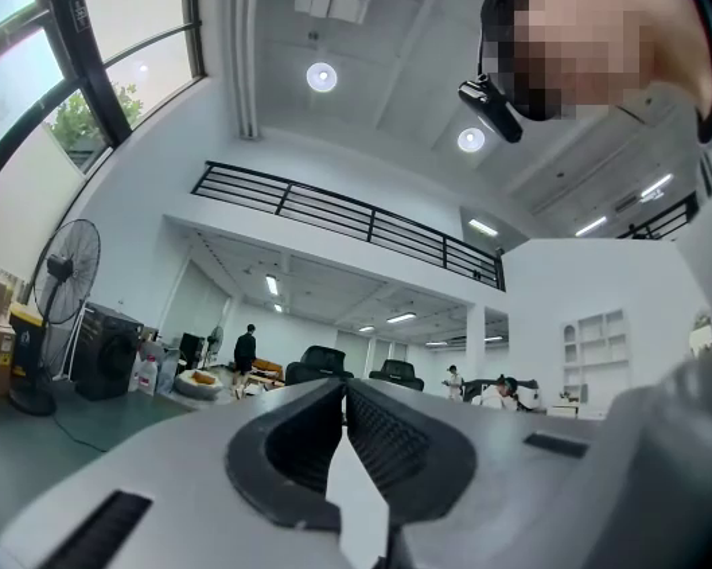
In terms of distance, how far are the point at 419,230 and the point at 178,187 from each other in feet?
14.227

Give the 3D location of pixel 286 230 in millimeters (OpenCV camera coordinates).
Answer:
(-1010, -782, 2764)

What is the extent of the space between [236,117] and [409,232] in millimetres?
4182

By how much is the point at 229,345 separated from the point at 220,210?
531.7cm

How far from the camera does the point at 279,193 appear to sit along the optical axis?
3158mm

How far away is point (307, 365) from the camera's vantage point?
1.375 m

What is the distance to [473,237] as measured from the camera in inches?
228.39

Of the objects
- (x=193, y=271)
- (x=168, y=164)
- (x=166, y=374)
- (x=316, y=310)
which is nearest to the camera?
(x=168, y=164)

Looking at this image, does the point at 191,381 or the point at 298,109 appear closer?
the point at 191,381

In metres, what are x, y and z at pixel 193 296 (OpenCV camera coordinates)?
(-3.746, 0.318, 3.859)

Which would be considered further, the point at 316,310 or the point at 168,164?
the point at 316,310

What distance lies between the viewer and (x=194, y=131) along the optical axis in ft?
7.011

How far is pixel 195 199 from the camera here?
2.468m

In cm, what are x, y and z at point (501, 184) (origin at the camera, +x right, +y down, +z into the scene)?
(429.6, -284.1, 491.4)

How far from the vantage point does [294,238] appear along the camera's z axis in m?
2.765

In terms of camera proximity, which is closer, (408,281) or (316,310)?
(408,281)

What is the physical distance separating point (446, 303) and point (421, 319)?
1.331 metres

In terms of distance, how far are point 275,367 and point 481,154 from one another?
847.7 cm

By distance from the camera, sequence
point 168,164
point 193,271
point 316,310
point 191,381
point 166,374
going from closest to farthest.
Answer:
point 168,164 → point 166,374 → point 191,381 → point 193,271 → point 316,310

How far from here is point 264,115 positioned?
3360mm

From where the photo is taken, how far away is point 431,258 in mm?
3748

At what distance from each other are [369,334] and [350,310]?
2429mm

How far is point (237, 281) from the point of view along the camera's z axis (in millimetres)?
5475
